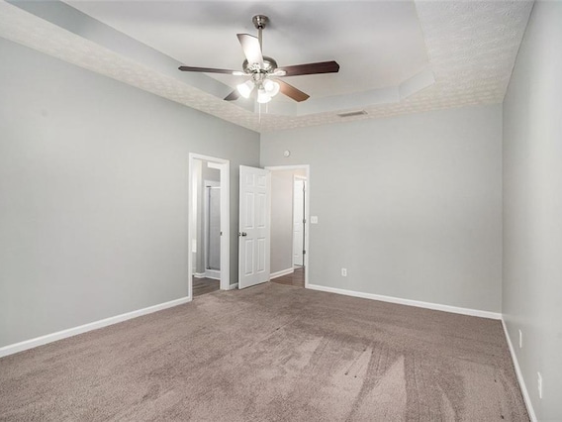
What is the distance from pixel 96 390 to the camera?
2.34 m

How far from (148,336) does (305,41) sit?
3426 mm

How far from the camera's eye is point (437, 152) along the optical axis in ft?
14.7

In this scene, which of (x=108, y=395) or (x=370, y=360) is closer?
(x=108, y=395)

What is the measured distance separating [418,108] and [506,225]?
1.86 metres

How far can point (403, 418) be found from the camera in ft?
6.92

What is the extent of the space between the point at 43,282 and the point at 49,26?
7.50 ft

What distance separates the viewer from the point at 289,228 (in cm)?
698

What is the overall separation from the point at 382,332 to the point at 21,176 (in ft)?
13.0

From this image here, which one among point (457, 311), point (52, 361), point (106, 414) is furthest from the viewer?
point (457, 311)

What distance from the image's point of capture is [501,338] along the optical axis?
348 cm

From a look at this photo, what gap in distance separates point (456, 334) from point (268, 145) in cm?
413

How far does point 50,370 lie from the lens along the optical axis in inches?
102

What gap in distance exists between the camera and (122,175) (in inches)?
148

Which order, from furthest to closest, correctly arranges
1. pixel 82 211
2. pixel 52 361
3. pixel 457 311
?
pixel 457 311
pixel 82 211
pixel 52 361

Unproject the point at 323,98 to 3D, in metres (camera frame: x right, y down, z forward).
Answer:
(0.63, -1.68, 4.81)

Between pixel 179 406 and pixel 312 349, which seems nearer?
pixel 179 406

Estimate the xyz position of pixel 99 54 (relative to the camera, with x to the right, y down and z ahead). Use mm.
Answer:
(-1748, -1500, 3043)

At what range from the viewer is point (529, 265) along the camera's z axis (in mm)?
2325

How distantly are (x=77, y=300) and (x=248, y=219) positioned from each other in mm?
2866

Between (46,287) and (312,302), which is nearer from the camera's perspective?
(46,287)

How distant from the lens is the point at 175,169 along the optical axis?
4398 millimetres

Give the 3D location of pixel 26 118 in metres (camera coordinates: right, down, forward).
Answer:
(-2.36, -0.86, 2.91)
